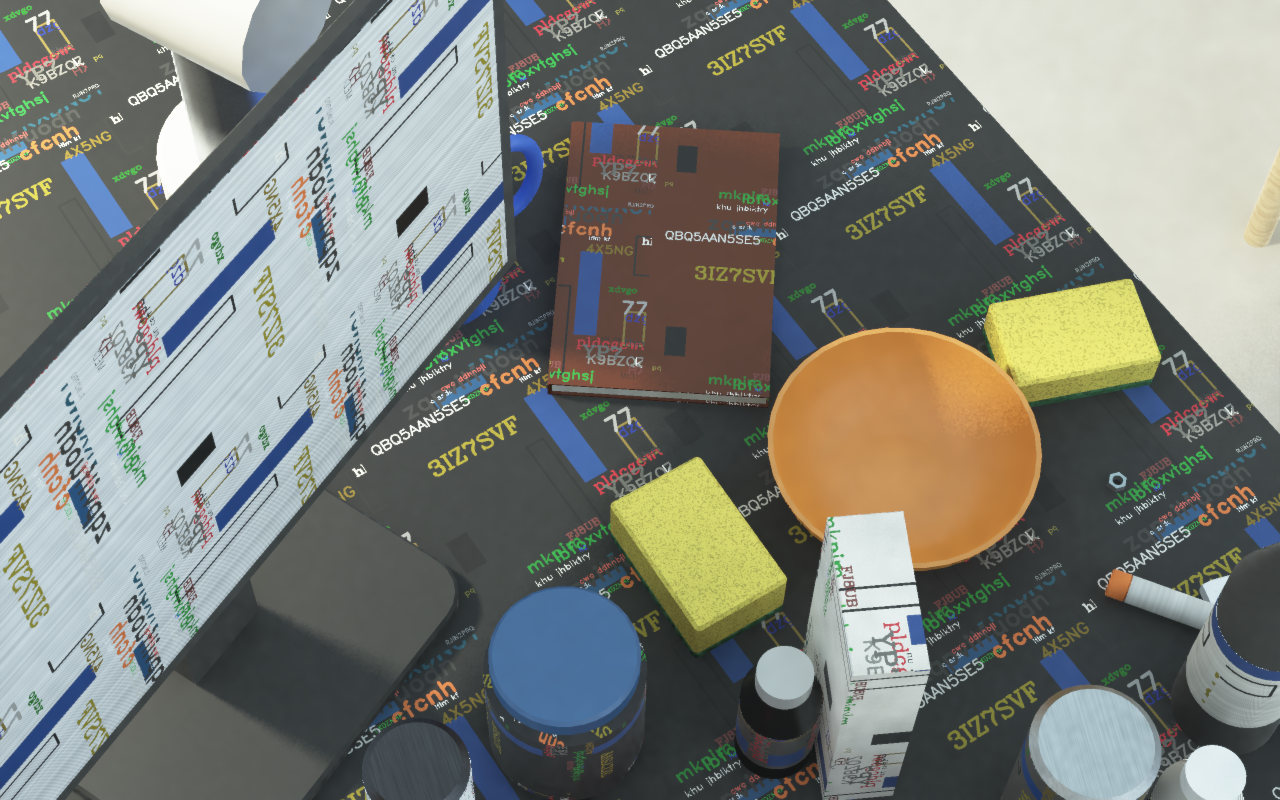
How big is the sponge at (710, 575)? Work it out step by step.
Actual size ≈ 9.9 cm
Edge pixels: (647, 483), (747, 628)
Size in pixels = √((747 - 647)² + (628 - 483)²) = 176 px
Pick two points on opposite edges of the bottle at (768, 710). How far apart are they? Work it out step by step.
Actual size ≈ 4.2 cm
Edge pixels: (738, 706), (818, 718)
Size in pixels = √((818 - 738)² + (718 - 706)²) = 81 px
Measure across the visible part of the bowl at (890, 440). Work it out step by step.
Actual size ≈ 15.5 cm
Edge pixels: (774, 404), (1036, 486)
Size in pixels = √((1036 - 774)² + (486 - 404)²) = 275 px
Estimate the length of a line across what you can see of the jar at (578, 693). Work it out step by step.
Actual size ≈ 8.2 cm
Edge pixels: (485, 693), (645, 693)
Size in pixels = 645 - 485 = 160 px
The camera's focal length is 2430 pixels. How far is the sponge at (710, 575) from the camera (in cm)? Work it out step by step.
Distance from the camera = focal length · actual size / size in pixels = 2430 · 9.9 / 176 = 136.7 cm
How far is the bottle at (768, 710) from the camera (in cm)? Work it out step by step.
Distance from the camera = focal length · actual size / size in pixels = 2430 · 4.2 / 81 = 126.0 cm
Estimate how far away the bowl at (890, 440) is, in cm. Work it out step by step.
Distance from the camera = focal length · actual size / size in pixels = 2430 · 15.5 / 275 = 137.0 cm
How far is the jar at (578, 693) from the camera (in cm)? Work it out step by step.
Distance from the camera = focal length · actual size / size in pixels = 2430 · 8.2 / 160 = 124.5 cm
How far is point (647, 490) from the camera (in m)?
1.368
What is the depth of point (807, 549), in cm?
139.5
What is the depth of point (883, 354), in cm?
142.3
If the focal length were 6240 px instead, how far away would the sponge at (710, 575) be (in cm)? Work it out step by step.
Distance from the camera = focal length · actual size / size in pixels = 6240 · 9.9 / 176 = 351.0 cm
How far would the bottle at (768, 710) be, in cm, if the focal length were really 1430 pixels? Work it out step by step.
Distance from the camera = focal length · actual size / size in pixels = 1430 · 4.2 / 81 = 74.1 cm
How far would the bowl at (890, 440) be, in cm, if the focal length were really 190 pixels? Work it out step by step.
Distance from the camera = focal length · actual size / size in pixels = 190 · 15.5 / 275 = 10.7 cm
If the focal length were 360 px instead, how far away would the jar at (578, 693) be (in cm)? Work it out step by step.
Distance from the camera = focal length · actual size / size in pixels = 360 · 8.2 / 160 = 18.4 cm
